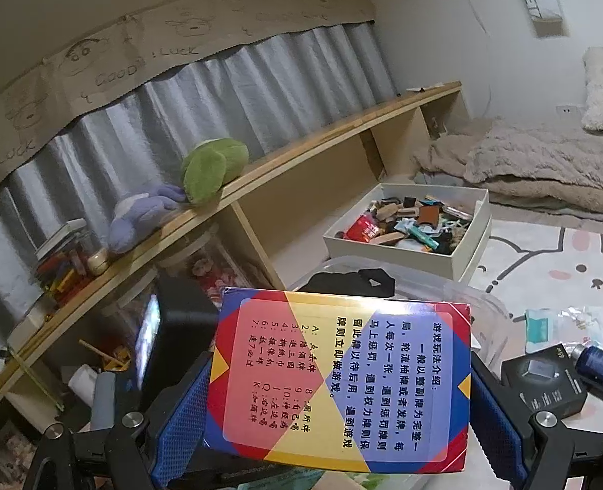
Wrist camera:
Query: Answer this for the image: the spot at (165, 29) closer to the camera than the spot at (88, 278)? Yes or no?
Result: no
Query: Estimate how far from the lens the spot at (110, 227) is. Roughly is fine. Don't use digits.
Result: forty-nine centimetres
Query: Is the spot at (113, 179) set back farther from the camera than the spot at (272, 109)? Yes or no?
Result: no
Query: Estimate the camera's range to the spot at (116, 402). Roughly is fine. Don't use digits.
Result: fifteen centimetres
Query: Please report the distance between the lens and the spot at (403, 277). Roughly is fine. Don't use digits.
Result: thirty-five centimetres
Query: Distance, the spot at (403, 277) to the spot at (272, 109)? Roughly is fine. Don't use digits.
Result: eighty-two centimetres
